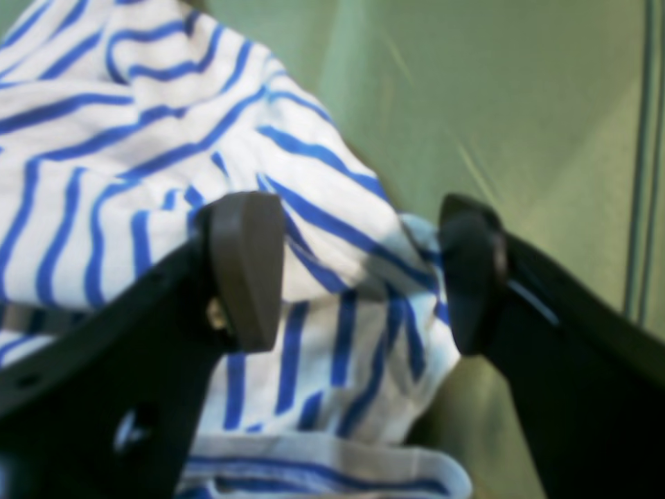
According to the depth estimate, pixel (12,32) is twenty-one centimetres from the camera.
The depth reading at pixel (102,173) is fifteen centimetres.
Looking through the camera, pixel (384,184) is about sixteen centimetres away.
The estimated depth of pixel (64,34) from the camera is twenty centimetres.
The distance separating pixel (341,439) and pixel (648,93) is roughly eighteen centimetres.
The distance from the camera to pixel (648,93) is fifteen centimetres.
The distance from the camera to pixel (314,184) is fourteen centimetres.
